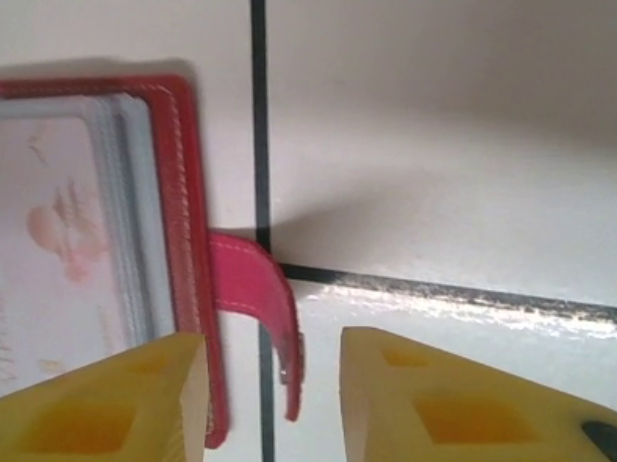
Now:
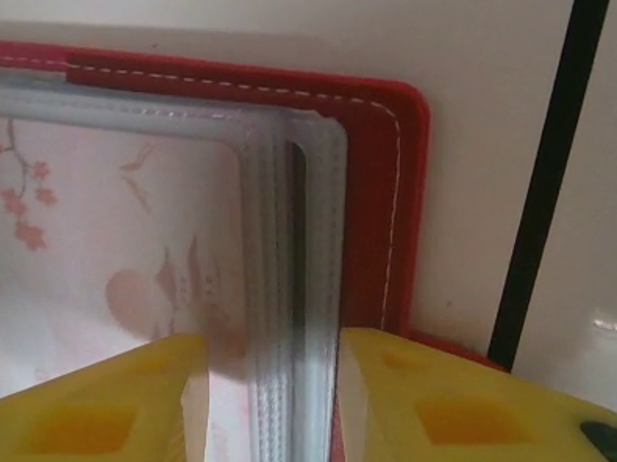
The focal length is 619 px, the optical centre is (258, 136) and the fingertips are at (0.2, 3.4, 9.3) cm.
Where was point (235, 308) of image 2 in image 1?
[97, 217]
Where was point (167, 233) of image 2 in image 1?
[57, 178]
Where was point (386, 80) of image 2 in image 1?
[165, 74]
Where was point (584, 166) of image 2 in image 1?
[276, 106]
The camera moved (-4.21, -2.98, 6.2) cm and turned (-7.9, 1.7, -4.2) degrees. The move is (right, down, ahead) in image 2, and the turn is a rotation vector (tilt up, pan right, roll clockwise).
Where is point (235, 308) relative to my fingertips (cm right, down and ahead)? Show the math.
Match in image 1: (97, 217)
Lens distortion: small
Corrected for the turn = (97, 217) rotated by (7.9, -1.7, 4.2) degrees = (76, 119)
Disparity in y = 119 - 308 = -189 px
Pixels from centre = 119 - 136 = -17 px
Depth = (focal length * move down - pixels from centre * move ahead) / disparity = (619 * (-2.98) - (-17) * 6.2) / (-189) = (-1844.62 - (-105.4)) / (-189) = -1739.22 / (-189) = 9.2 cm
Right of the camera = (x - centre x) * depth / focal length = (235 - 258) * 9.2 / 619 = -0.3 cm
Down from the camera = (y - centre y) * depth / focal length = (308 - 136) * 9.2 / 619 = 2.6 cm
From the fingertips = (right, down, depth) - fingertips = (-0.3, 2.6, 9.2) - (0.2, 3.4, 9.3) = (-0.5, -0.8, -0.1) cm
If I closed now, would that point be between the fingertips? yes
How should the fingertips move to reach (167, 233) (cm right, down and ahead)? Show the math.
Match in image 1: (57, 178)
Lens distortion: small
Corrected for the turn = (57, 178) rotated by (7.9, -1.7, 4.2) degrees = (37, 77)
Disparity in y = 77 - 233 = -156 px
Pixels from centre = 77 - 136 = -59 px
Depth = (focal length * move down - pixels from centre * move ahead) / disparity = (619 * (-2.98) - (-59) * 6.2) / (-156) = (-1844.62 - (-365.8)) / (-156) = -1478.82 / (-156) = 9.5 cm
Right of the camera = (x - centre x) * depth / focal length = (167 - 258) * 9.5 / 619 = -1.4 cm
Down from the camera = (y - centre y) * depth / focal length = (233 - 136) * 9.5 / 619 = 1.5 cm
From the fingertips = (right, down, depth) - fingertips = (-1.4, 1.5, 9.5) - (0.2, 3.4, 9.3) = (-1.6, -1.9, 0.2) cm
If I closed now, would that point be between the fingertips? maybe
